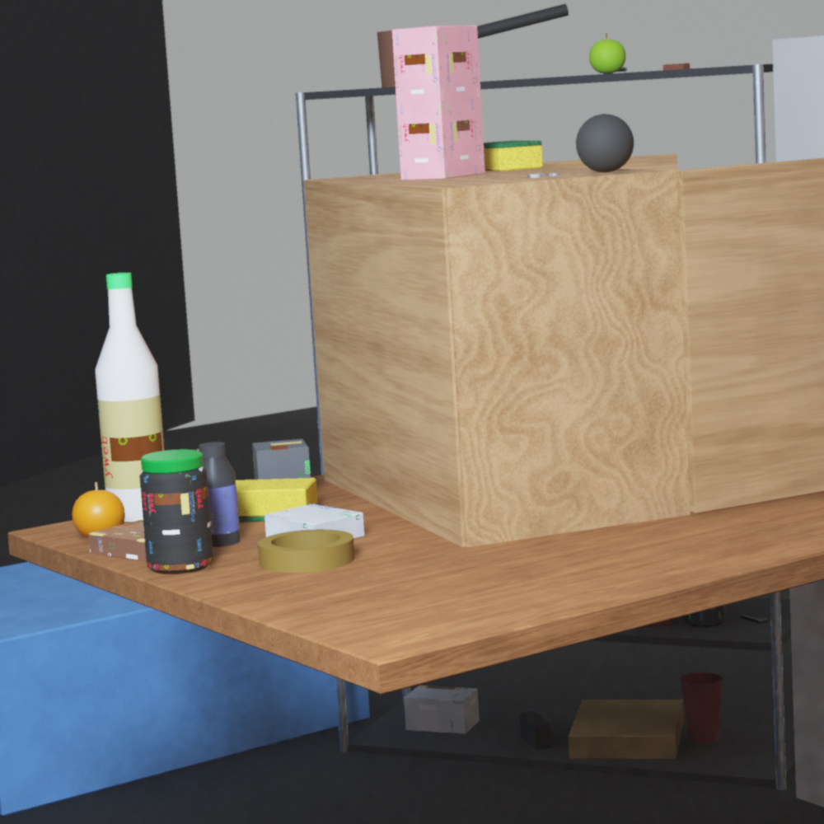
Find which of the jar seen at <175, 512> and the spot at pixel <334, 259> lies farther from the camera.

the spot at pixel <334, 259>

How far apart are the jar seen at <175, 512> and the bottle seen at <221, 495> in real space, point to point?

0.14 m

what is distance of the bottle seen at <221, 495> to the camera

2.31 m

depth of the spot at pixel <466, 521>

2.24 m

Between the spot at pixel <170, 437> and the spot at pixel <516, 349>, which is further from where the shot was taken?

the spot at pixel <170, 437>

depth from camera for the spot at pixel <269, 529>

2.34 m

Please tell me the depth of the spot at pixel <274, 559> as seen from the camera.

2.18 m

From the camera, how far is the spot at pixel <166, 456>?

2.20 m

